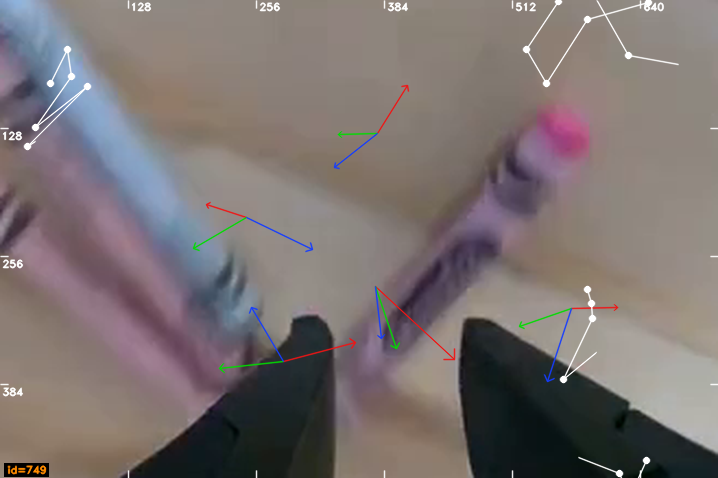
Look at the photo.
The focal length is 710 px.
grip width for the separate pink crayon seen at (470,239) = 1 cm
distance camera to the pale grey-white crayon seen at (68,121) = 10 cm
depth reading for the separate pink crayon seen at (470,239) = 12 cm
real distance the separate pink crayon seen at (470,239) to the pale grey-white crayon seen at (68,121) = 6 cm
